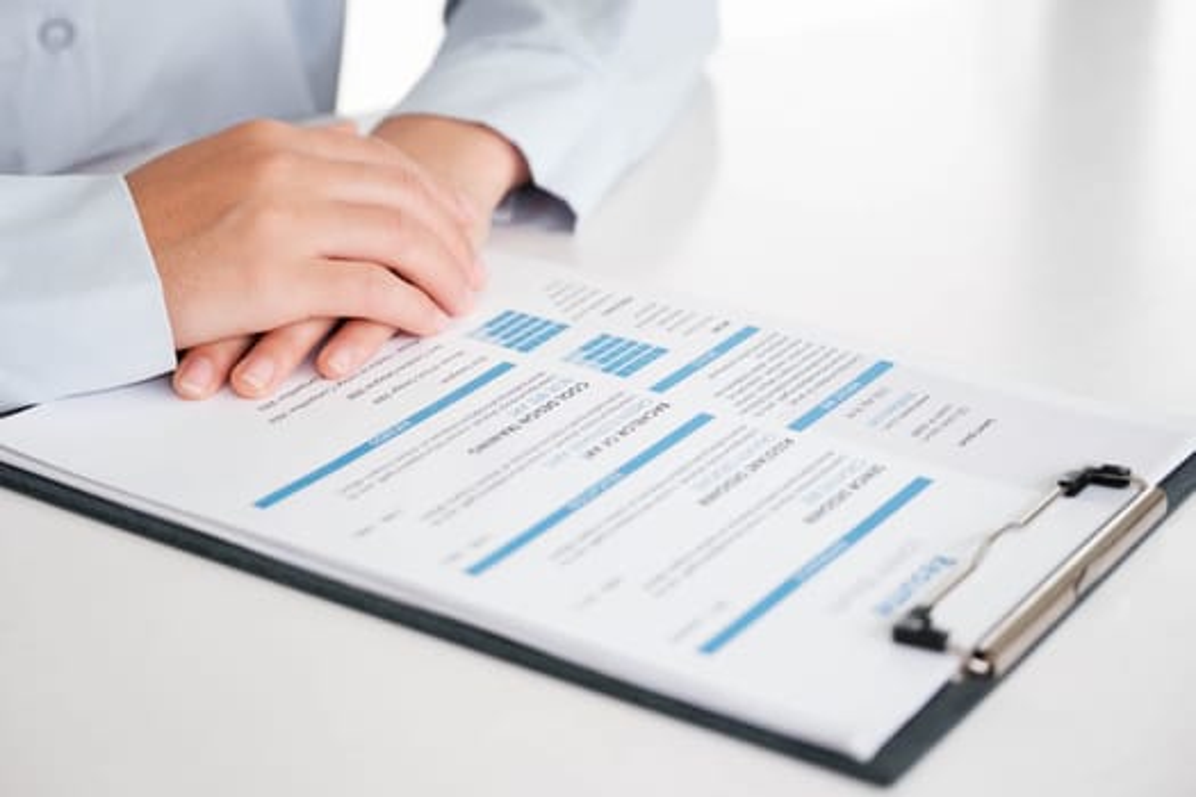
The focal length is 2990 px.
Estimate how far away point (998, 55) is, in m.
1.639
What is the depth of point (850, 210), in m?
1.408
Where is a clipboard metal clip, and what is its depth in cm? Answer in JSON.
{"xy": [1051, 586], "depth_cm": 105.1}
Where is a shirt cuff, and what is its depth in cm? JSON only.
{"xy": [522, 110], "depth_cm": 146.7}
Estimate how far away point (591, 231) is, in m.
1.407
